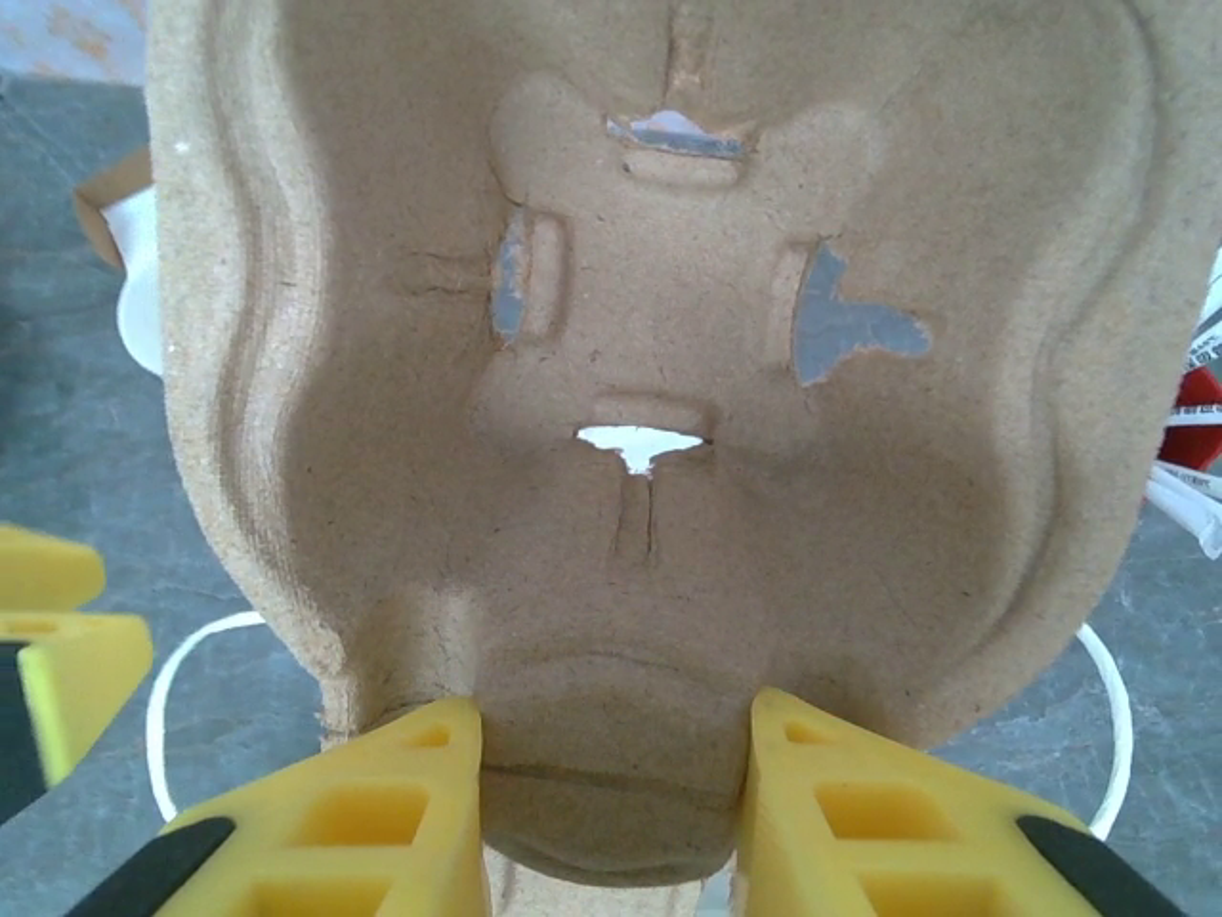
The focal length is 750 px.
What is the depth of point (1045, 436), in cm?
8.0
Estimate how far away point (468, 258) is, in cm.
10.2
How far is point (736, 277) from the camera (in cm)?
11.5
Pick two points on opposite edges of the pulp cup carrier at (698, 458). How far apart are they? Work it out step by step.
Physical span: about 10.3 cm
Edge pixels: (176, 458), (1150, 458)
Span in pixels = 1150 - 176 = 974 px
